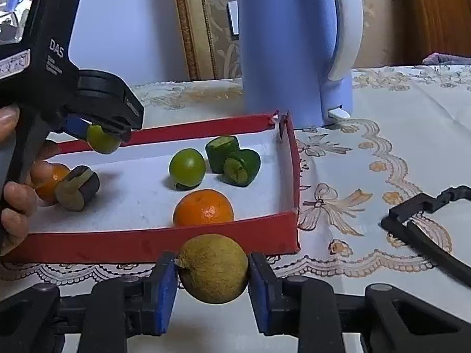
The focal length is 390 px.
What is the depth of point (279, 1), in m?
0.41
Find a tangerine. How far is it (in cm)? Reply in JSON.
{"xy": [204, 208], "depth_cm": 27.7}
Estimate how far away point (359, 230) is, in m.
0.27
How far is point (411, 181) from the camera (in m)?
0.31
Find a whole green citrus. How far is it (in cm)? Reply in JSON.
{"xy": [187, 164], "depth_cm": 35.6}
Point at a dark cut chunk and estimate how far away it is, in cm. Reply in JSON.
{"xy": [77, 188], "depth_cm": 34.7}
